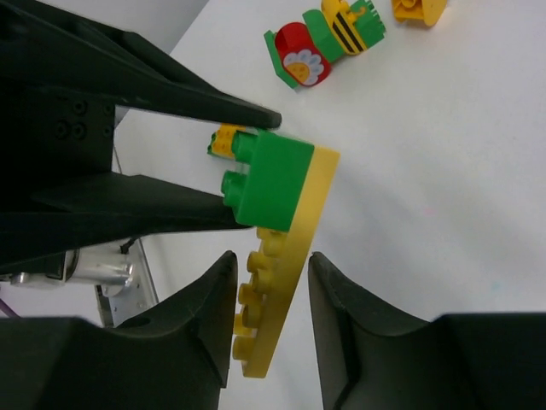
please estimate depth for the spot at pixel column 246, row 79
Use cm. About 44 centimeters from the camera.
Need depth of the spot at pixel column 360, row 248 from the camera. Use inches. 12 inches from the camera.
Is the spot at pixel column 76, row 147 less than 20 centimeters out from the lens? yes
